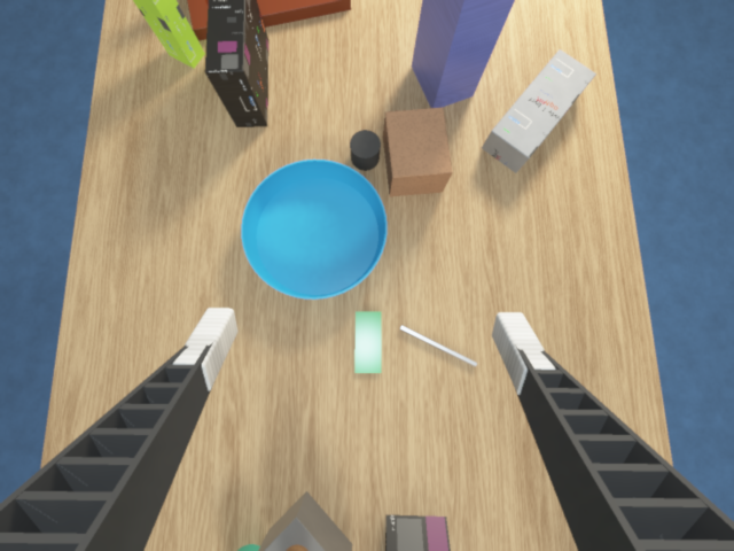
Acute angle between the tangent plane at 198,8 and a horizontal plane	0 deg
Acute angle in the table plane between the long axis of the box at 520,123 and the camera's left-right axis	51 deg
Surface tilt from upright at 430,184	0 deg
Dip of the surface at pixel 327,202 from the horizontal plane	0 deg
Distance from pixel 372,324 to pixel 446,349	78 millimeters
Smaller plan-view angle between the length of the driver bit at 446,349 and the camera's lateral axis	26 deg
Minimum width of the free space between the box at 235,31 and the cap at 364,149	99 millimeters
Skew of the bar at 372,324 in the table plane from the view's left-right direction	90 deg
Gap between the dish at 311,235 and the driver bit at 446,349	60 millimeters
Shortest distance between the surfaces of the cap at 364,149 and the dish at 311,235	15 millimeters
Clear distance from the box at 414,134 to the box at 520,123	50 millimeters
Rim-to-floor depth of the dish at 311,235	26 millimeters
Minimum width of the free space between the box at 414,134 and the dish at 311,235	16 millimeters
